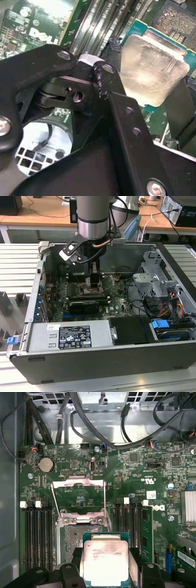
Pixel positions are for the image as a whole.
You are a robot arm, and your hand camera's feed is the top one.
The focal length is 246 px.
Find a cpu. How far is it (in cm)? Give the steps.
Pixel: (153, 65)
Opposite edges: (121, 51), (176, 83)
Size in pixels = √((176 − 121)² + (83 − 51)²) = 64 px
Real size ≈ 4.0 cm
Distance = focal length × real size ÷ size in pixels = 246 × 4.0 ÷ 64 = 15.4 cm
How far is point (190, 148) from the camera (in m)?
0.111
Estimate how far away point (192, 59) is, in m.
0.146
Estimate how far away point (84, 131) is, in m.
0.101
